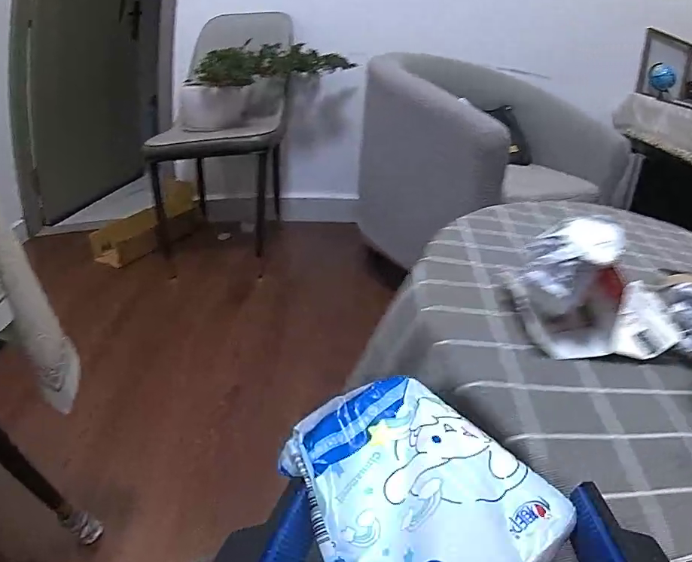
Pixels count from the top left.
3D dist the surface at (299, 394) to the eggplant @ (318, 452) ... Can't see any eggplant
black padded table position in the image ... Black padded table not visible
